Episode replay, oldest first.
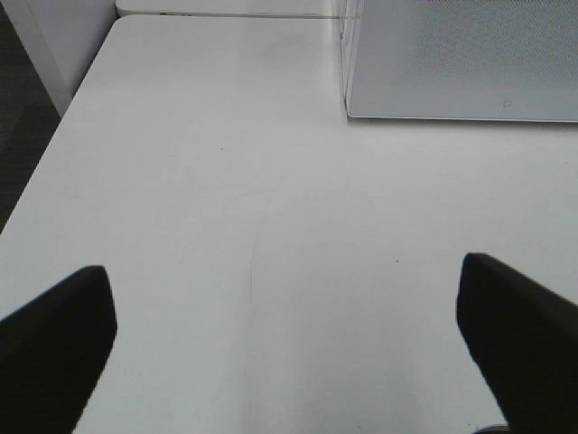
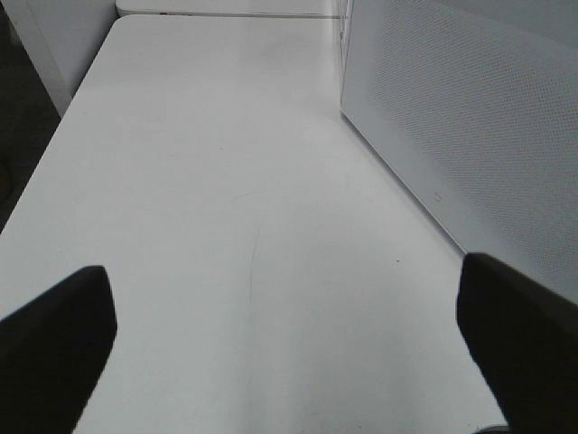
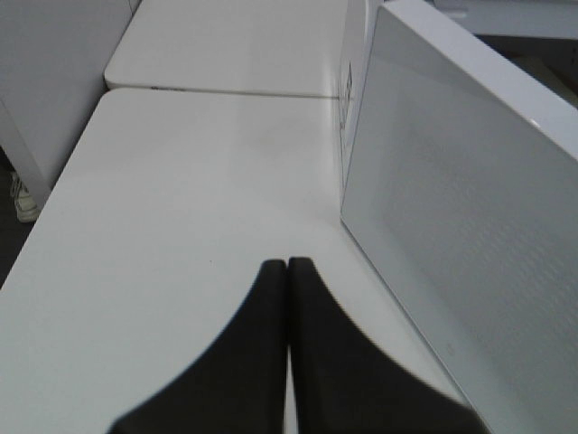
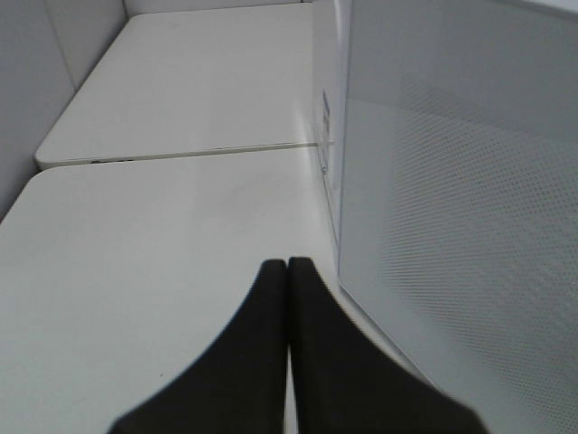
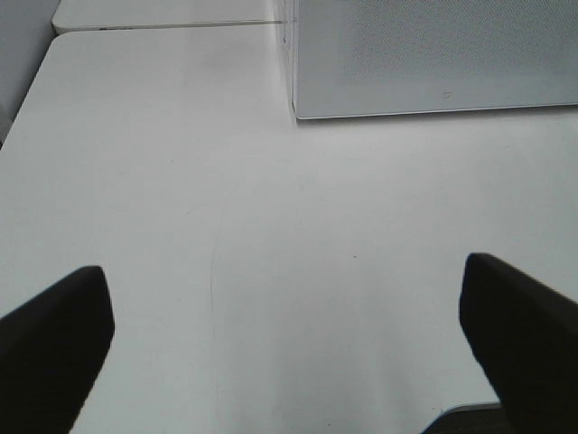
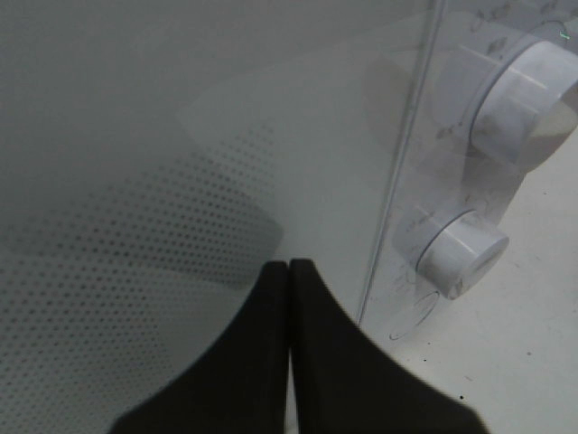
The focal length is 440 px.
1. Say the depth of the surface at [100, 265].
0.093 m
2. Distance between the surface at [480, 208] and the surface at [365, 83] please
0.114 m
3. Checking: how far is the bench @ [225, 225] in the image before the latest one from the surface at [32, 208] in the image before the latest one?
0.208 m
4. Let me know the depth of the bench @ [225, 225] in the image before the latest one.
0.462 m
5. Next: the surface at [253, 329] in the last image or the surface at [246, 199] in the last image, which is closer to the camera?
the surface at [253, 329] in the last image
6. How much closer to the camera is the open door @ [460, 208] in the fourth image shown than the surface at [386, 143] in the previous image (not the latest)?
0.311 m
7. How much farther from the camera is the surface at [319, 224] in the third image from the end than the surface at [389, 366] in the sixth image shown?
0.394 m
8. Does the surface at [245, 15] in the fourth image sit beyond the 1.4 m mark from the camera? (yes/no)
no
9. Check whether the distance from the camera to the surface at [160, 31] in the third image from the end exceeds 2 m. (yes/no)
no
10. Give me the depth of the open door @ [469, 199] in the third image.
0.309 m
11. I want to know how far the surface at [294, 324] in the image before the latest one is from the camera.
0.390 m
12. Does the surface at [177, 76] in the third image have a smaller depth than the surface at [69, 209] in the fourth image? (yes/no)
no
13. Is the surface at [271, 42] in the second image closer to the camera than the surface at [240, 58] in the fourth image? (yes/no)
yes
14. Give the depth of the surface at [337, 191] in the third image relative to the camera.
0.555 m
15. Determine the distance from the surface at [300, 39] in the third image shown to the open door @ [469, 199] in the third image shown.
0.570 m
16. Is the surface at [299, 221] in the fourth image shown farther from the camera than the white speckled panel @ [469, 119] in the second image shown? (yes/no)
yes
